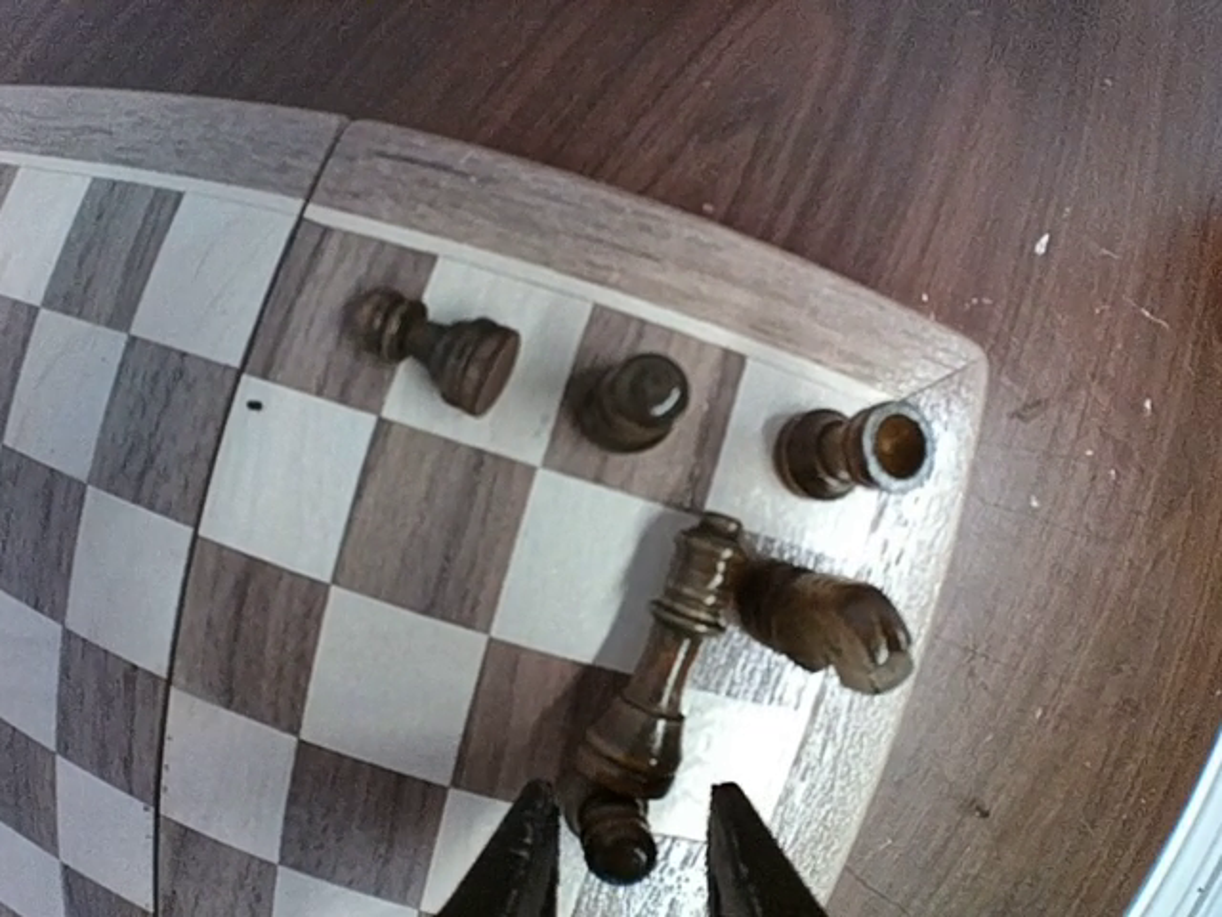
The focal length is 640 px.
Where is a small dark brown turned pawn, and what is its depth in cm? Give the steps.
Location: (631, 409)
Edge pixels: (605, 372), (667, 434)
Size in the image = sqrt((667 - 605)^2 + (434 - 372)^2) = 88 px
True size: about 1.2 cm
Distance from the camera = focal length * true size / size in the image = 640 * 1.2 / 88 = 8.7 cm
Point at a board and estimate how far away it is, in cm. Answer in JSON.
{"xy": [319, 606], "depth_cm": 10.3}
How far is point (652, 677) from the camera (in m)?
0.100
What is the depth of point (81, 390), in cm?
9.7
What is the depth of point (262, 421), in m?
0.102
